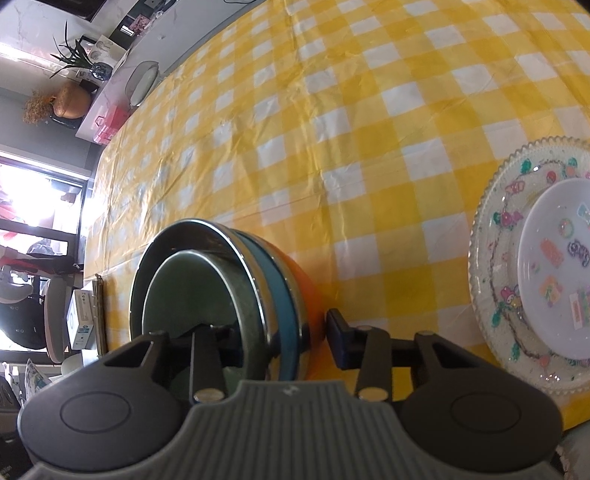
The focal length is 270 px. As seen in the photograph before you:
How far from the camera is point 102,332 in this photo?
0.397 m

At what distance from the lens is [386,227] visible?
7.19 inches

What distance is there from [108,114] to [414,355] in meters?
2.306

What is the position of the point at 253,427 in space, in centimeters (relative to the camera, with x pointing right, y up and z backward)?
(-0.8, -3.6, -4.5)

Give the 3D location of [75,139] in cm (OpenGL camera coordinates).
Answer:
(-206.6, 96.9, -191.5)

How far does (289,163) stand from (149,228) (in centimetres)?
23.5

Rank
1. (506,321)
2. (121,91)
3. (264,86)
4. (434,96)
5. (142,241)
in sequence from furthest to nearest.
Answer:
1. (121,91)
2. (142,241)
3. (264,86)
4. (434,96)
5. (506,321)

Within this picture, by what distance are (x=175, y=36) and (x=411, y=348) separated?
190.3 centimetres

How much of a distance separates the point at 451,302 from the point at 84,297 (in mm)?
564

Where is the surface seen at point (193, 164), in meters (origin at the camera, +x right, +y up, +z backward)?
(-0.124, 0.093, -0.320)

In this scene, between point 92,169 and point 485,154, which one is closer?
point 485,154

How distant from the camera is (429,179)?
0.171 metres

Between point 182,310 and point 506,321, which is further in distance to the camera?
point 182,310

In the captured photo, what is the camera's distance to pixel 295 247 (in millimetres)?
219

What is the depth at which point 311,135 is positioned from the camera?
23.0 cm

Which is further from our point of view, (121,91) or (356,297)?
(121,91)

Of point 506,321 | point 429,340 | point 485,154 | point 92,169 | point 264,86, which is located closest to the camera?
point 429,340

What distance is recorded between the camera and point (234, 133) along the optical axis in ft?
0.940

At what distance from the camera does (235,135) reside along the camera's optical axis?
28.5 centimetres

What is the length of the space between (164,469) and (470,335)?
0.557 feet

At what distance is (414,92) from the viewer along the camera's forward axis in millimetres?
184

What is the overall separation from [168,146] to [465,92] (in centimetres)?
37.9

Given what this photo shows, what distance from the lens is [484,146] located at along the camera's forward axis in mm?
151
